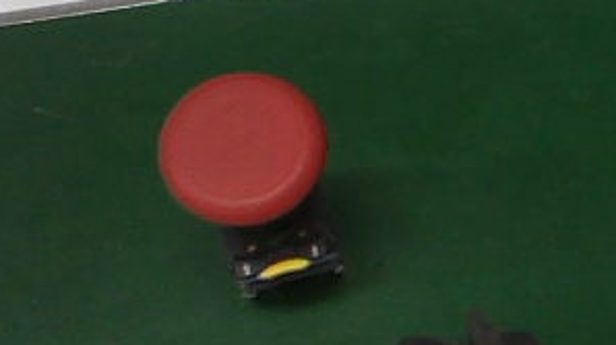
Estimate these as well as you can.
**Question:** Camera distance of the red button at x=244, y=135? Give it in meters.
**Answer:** Approximately 0.253 m.

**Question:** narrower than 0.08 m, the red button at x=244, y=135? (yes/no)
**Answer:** yes

